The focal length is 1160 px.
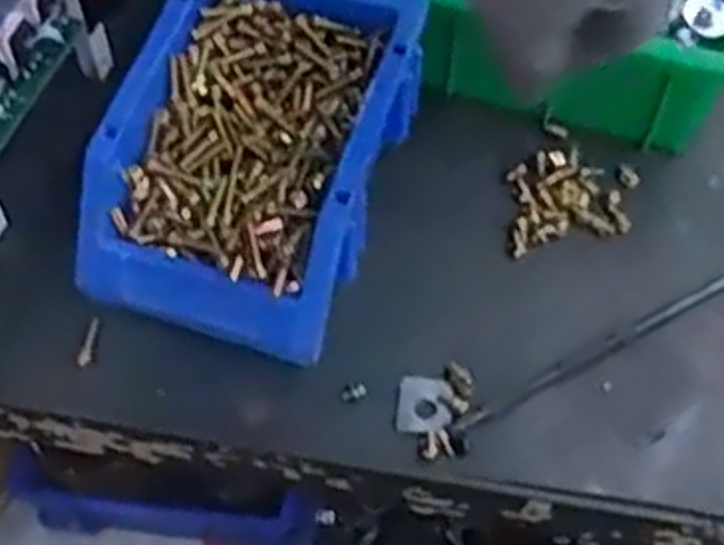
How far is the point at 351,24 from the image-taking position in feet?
1.619

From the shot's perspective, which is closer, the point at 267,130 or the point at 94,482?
the point at 267,130

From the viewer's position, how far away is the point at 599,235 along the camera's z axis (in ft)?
1.666

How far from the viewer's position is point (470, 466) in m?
0.459

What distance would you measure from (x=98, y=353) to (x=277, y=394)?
0.077 m

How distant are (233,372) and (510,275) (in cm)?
12.6

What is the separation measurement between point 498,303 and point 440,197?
0.189 ft

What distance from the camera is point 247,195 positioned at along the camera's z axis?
460 millimetres

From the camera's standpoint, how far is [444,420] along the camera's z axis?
0.467 metres

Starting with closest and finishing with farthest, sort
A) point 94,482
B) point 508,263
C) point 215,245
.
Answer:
point 215,245
point 508,263
point 94,482

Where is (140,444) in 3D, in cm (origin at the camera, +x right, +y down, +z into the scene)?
(-9.0, 7.0, 47.0)

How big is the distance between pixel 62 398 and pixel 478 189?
7.97 inches

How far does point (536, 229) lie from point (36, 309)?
0.716ft

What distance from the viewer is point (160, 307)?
46.5cm

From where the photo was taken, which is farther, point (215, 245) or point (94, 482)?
point (94, 482)

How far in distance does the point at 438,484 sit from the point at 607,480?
0.065m

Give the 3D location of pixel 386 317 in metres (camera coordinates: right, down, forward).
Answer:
(0.010, 0.019, 0.492)

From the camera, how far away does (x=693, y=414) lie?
470 mm

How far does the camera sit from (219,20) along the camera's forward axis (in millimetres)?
492

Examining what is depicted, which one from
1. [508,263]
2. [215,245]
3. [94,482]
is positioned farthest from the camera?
[94,482]

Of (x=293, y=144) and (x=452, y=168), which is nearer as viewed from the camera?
(x=293, y=144)

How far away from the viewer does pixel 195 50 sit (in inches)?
18.97

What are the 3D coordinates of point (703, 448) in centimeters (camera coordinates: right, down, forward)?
(13.3, 6.9, 46.3)
